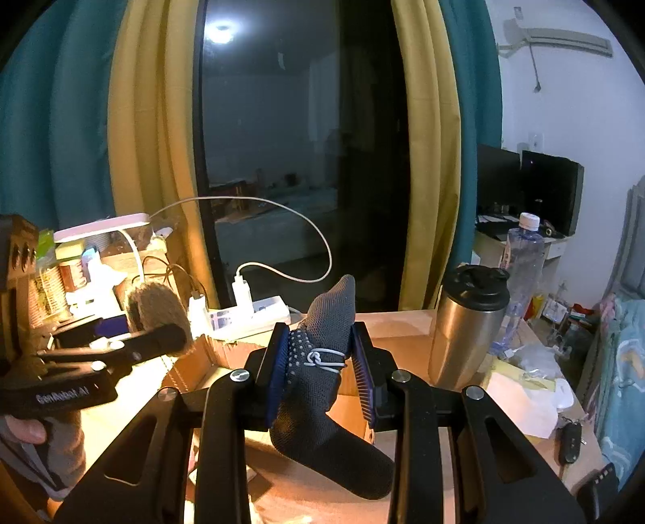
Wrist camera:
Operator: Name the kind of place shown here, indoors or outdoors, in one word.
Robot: Indoors
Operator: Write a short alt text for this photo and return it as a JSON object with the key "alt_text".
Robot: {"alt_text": "A black gripper holds a dark sock above a cluttered desk in front of a window with curtains."}
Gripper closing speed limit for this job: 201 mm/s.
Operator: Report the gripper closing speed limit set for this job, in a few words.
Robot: 201 mm/s
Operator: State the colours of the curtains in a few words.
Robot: Teal and yellow
Operator: Estimate the extra distance from the camera to pixel (406, 65) compared with the grey sock near (324, 358). Use centimeters. No need to be exact.
Robot: approximately 48cm
